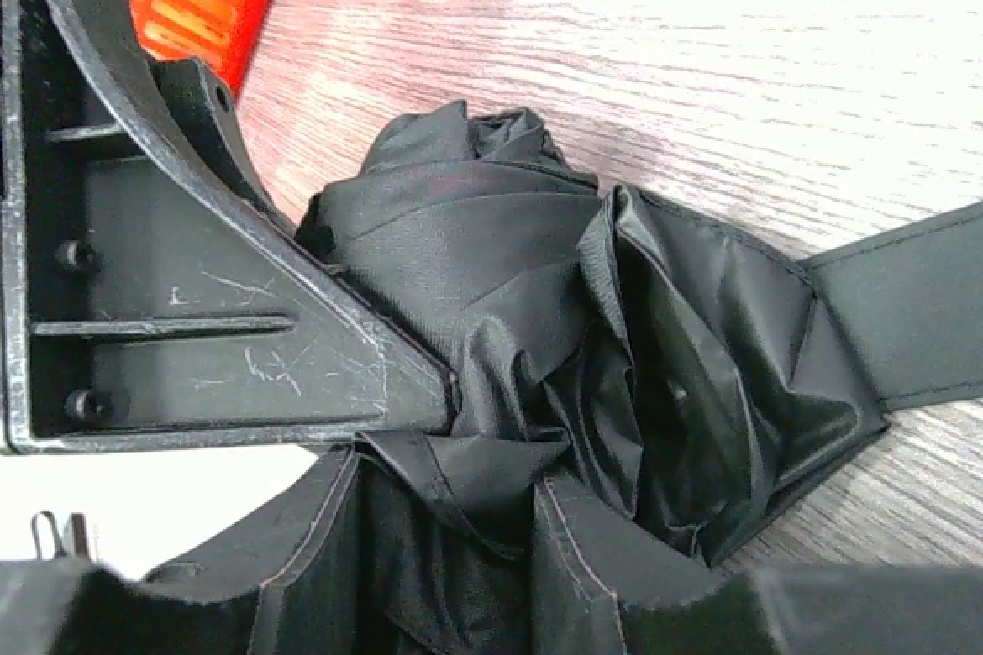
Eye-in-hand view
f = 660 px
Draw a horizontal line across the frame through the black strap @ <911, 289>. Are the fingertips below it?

yes

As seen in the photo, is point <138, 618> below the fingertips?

yes

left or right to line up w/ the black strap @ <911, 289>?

right

